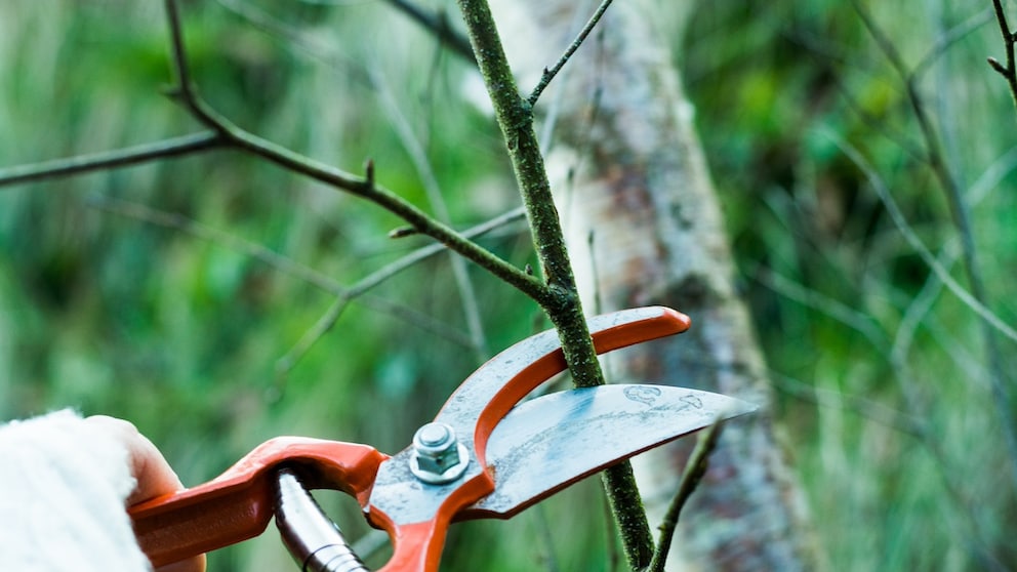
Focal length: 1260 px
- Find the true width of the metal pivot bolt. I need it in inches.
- about 0.5in
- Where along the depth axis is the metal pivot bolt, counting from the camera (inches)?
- about 10.4in
